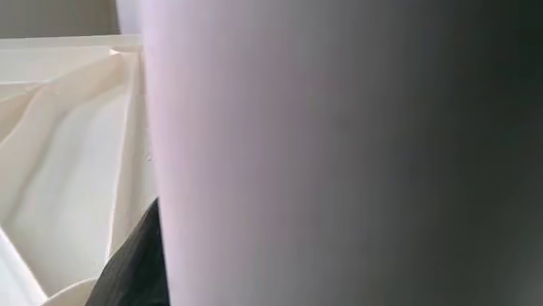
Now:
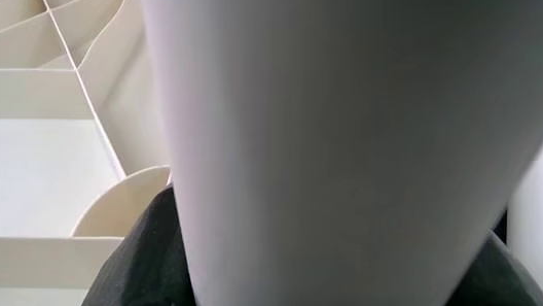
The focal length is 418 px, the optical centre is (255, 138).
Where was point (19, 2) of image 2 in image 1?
out of view
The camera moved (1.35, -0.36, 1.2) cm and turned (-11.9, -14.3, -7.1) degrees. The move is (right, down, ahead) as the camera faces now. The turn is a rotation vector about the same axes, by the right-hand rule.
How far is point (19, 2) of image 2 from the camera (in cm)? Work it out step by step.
Match in image 1: out of view, so can't triangulate
Depth: about 32.5 cm
